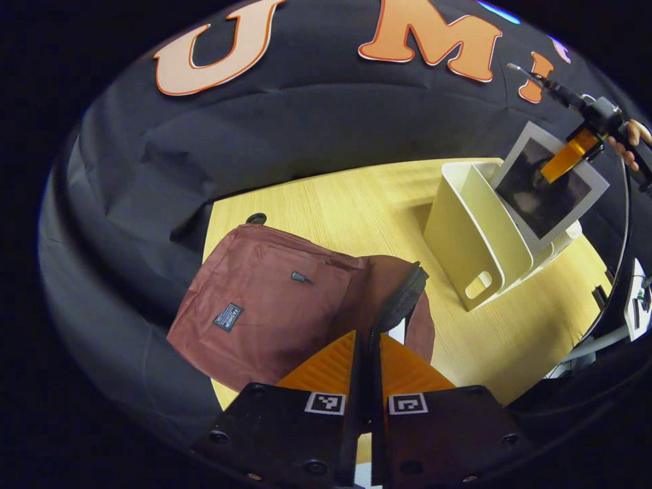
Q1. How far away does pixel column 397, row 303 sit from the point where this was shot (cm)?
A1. 15.7 centimetres

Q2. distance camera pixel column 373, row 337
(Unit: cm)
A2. 12.9 centimetres

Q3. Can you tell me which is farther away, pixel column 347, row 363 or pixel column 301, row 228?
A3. pixel column 301, row 228

